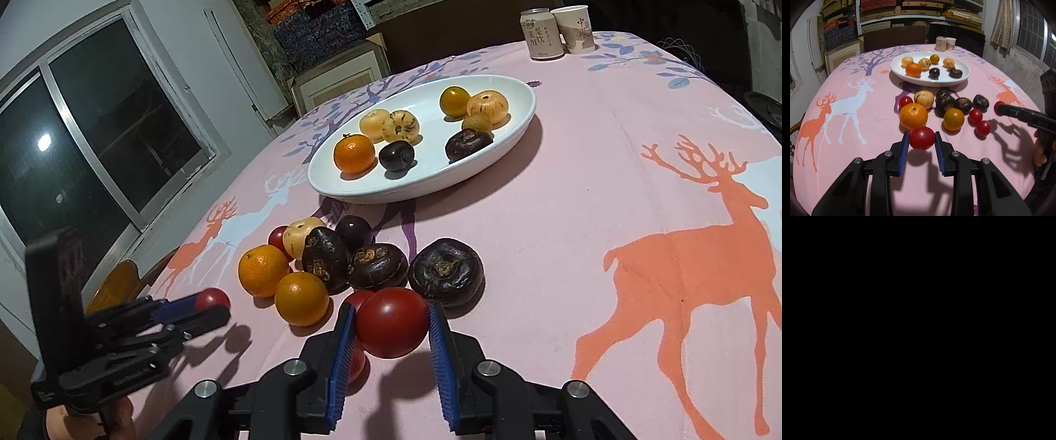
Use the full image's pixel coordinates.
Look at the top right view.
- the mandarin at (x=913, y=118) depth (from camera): 6 inches.
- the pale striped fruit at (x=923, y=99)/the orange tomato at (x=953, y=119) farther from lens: The pale striped fruit.
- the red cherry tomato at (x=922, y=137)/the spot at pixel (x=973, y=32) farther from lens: The spot at pixel (x=973, y=32).
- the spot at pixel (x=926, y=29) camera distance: 43 inches.
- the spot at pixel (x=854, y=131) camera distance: 6 inches.
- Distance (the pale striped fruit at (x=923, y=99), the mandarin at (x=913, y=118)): 2 inches.
